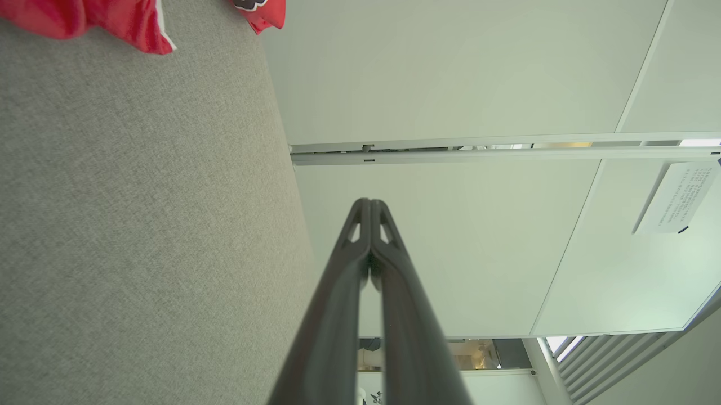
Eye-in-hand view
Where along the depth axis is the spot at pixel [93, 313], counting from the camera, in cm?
14.5 centimeters

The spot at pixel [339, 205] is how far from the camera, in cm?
101.4 centimeters

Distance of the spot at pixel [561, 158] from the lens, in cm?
87.1 centimeters

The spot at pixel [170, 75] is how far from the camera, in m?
0.200 meters

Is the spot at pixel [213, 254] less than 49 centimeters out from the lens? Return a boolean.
true

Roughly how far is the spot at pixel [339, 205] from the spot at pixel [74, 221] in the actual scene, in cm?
88.2 centimeters

